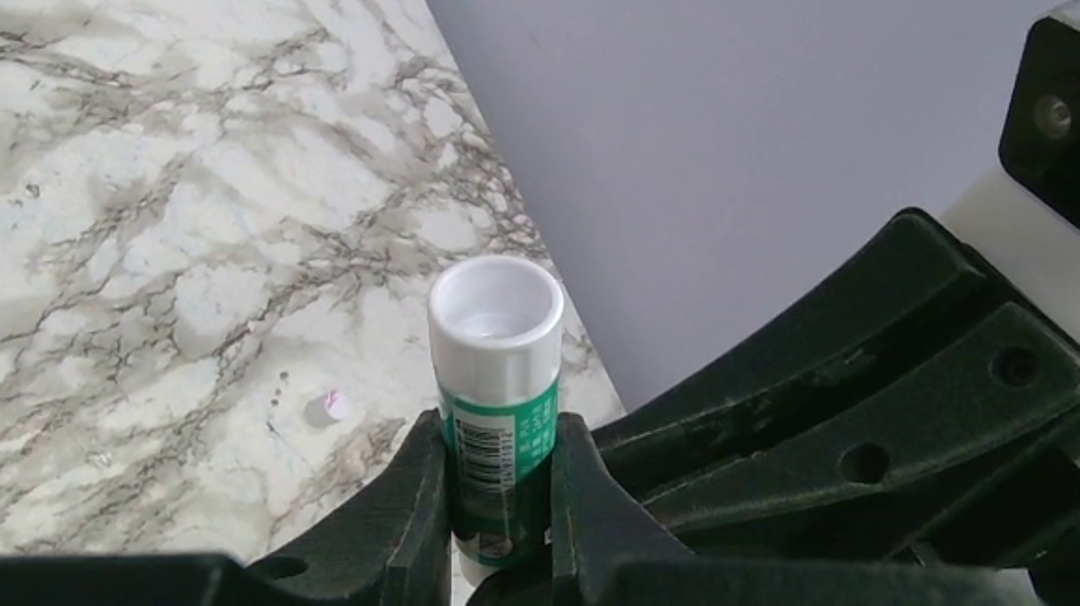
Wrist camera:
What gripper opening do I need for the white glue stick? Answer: 1.8 cm.
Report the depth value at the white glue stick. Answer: 10.6 cm.
